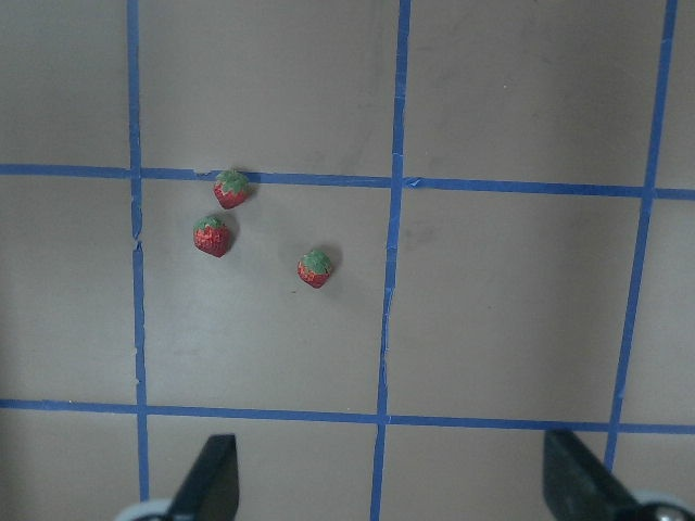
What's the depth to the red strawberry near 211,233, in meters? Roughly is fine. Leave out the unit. 0.45
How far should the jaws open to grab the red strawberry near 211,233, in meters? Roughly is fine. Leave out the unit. 0.03
